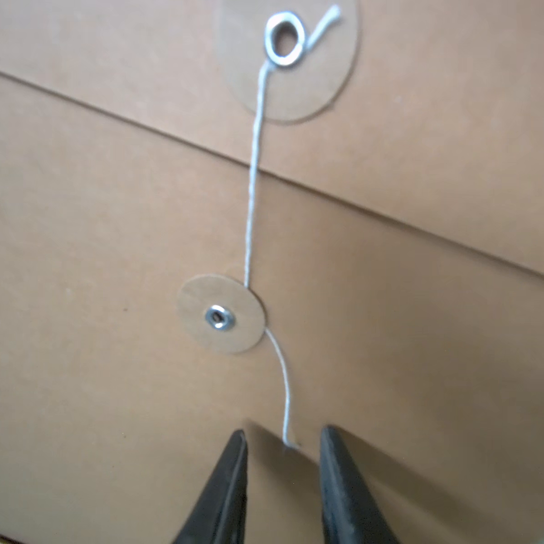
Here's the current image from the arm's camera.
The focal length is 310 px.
As shown by the wrist cam, the gripper reaches the round paper button @ (220, 320) in aim by moving up.
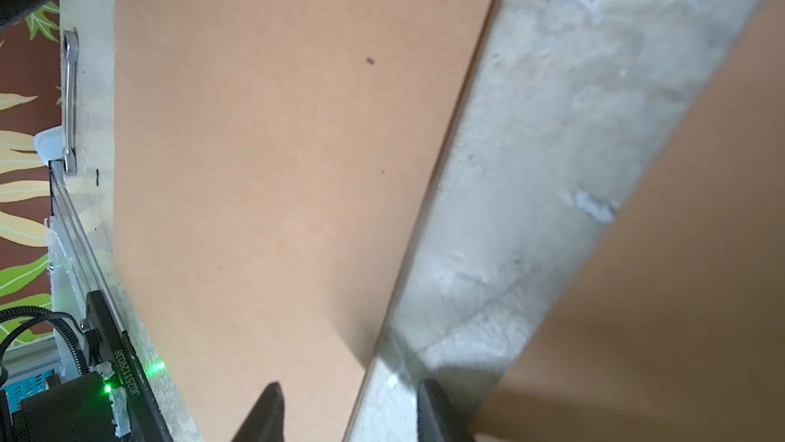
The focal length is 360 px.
As shown by the wrist cam, the gripper reaches the wrench @ (70, 98) in aim by moving up.
